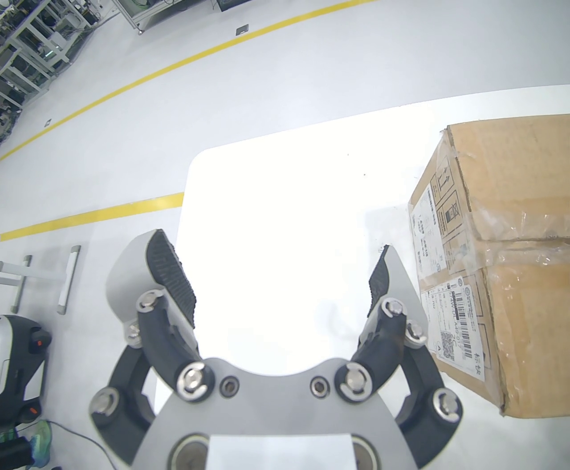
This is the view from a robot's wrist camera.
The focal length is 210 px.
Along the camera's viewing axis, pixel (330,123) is 43.7 cm out.
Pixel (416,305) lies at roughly 8.6 cm from the camera.
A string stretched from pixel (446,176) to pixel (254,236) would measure 30.0 cm.
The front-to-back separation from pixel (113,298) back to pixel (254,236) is 32.7 cm.
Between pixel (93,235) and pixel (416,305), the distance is 198.8 cm.
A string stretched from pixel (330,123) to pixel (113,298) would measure 47.5 cm.
